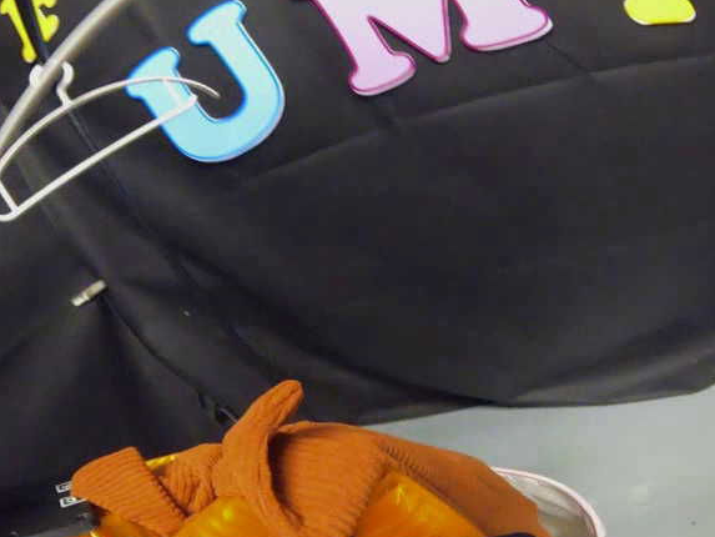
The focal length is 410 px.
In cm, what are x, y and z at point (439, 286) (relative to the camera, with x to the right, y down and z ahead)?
(16.1, 4.0, 76.5)

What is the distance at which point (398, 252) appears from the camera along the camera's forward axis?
740mm

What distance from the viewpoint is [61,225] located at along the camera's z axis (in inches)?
32.76

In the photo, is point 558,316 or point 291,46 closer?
point 291,46

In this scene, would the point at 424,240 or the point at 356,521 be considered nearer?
the point at 356,521

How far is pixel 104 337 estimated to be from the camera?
3.133ft

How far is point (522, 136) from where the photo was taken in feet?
1.876

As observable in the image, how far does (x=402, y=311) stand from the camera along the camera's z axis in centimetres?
81.8

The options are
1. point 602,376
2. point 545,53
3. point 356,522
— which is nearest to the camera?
point 356,522

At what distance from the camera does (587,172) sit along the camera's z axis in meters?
0.578

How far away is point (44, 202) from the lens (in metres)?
0.805

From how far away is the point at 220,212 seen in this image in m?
0.765

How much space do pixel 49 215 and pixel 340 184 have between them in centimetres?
79.6

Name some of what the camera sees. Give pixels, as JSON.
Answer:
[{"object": "hamper", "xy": [562, 520]}]

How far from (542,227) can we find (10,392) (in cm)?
130.7

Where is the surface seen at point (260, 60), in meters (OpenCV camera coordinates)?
(-0.158, -0.404, 0.583)

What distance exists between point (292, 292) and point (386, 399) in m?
0.473

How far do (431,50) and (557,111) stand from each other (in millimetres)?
225
